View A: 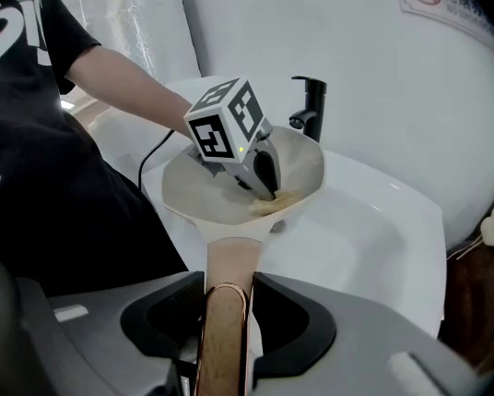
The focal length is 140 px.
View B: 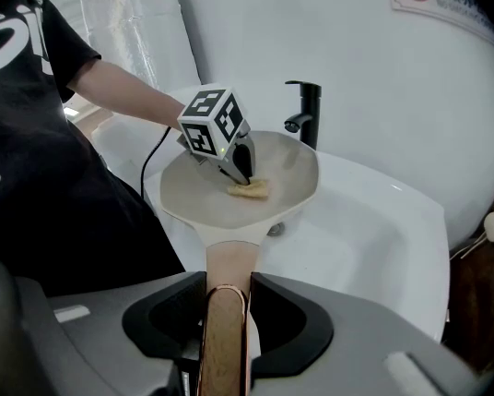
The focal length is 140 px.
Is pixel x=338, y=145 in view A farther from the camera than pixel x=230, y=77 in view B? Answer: no
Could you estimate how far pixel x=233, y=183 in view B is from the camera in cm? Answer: 31.4 cm
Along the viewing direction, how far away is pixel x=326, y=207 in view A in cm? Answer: 24.6 cm
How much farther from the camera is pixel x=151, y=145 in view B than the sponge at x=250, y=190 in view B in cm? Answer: 11.3 cm
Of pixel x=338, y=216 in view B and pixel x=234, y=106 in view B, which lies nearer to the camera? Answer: pixel x=234, y=106 in view B
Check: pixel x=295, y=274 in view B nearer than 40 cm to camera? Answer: yes
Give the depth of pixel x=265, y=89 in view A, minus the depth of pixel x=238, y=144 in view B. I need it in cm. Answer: 12.6 cm
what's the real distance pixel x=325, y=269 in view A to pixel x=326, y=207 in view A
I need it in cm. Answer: 11.4 cm
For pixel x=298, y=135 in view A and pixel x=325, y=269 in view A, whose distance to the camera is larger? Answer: pixel x=298, y=135 in view A
